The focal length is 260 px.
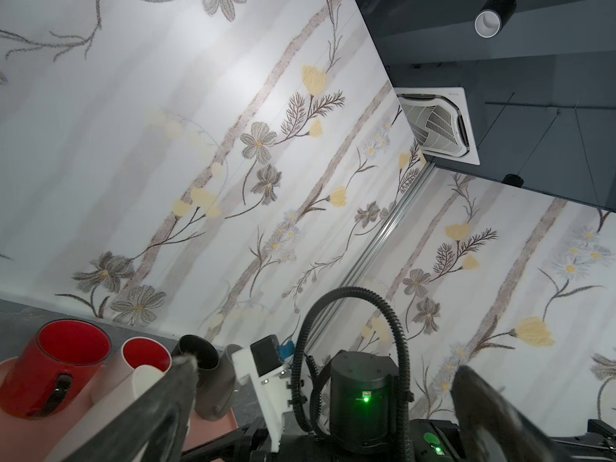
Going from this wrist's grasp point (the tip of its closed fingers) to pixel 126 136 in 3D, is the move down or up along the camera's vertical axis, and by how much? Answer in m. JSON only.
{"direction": "up", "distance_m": 0.224}

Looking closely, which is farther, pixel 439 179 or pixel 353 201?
pixel 439 179

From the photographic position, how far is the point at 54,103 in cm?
46.2

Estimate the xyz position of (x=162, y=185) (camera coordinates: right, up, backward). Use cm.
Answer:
(-31.9, 9.4, -59.2)

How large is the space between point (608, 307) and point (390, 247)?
0.591m

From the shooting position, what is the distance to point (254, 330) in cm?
88.4

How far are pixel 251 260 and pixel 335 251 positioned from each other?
0.327 meters

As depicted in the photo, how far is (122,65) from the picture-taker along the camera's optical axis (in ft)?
1.597

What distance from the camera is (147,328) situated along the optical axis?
0.677m

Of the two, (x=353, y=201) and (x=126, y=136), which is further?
(x=353, y=201)

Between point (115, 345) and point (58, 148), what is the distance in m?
0.360

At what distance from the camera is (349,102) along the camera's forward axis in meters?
0.776

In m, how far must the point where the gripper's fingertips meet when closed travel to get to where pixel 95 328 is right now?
0.482

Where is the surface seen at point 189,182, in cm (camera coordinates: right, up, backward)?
(-27.3, 10.6, -62.1)

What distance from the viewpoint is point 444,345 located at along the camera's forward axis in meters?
0.745

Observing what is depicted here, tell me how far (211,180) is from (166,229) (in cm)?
14.9

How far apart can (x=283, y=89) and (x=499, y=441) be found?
717mm

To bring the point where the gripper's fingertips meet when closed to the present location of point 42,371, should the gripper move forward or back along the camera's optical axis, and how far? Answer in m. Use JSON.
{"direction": "forward", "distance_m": 0.250}

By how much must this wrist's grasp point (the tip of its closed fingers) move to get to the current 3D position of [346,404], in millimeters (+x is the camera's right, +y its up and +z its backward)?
(28, -88, -125)

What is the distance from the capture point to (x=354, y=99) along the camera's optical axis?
77.9cm

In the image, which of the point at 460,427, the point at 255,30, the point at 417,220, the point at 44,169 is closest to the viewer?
the point at 460,427

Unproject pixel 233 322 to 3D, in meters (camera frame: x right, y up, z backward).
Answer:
(-0.228, -0.264, -0.820)

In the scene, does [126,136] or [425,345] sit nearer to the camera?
[126,136]

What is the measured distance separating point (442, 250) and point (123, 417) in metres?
0.958

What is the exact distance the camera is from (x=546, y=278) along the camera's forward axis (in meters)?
0.666

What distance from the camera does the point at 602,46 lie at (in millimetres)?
1472

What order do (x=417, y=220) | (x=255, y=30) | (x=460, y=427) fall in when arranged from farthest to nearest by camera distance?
(x=417, y=220) → (x=255, y=30) → (x=460, y=427)
